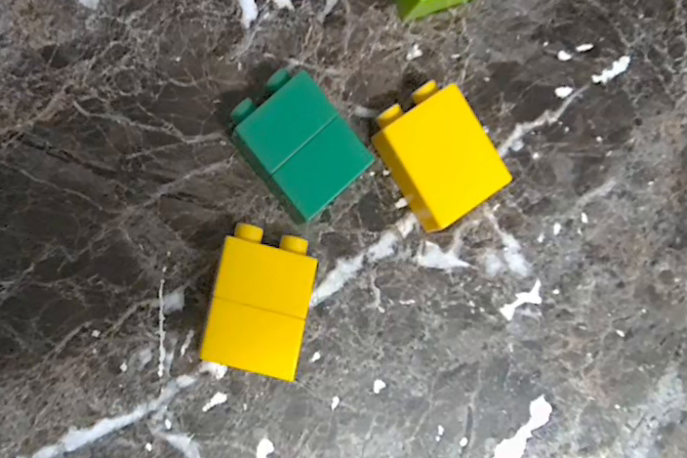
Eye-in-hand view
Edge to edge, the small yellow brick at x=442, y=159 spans 3.5cm.
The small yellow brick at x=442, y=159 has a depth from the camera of 22.6cm.
